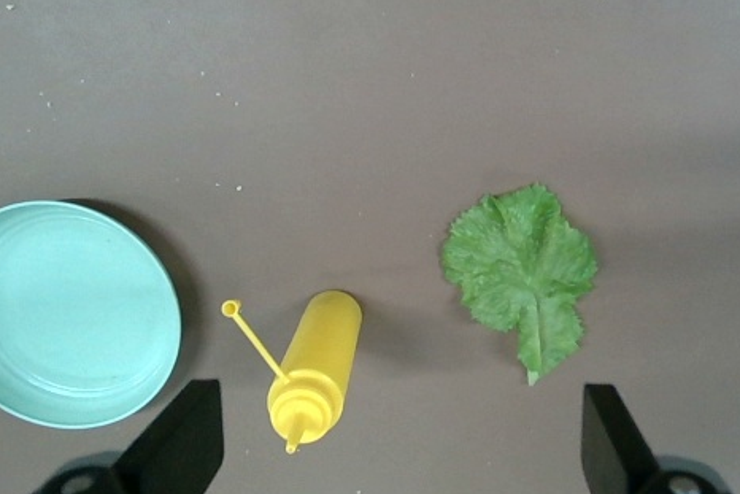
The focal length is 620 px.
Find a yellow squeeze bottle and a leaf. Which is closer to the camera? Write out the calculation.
Yellow squeeze bottle: pixel (312, 377), depth ≈ 38.3 cm
Leaf: pixel (520, 266), depth ≈ 50.0 cm
Depths: 38.3 < 50.0
Closer to the camera: yellow squeeze bottle
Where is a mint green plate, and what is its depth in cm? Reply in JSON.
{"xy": [57, 310], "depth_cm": 51.8}
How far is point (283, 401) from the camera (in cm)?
37.3
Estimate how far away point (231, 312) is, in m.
0.378
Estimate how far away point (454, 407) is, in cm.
53.7
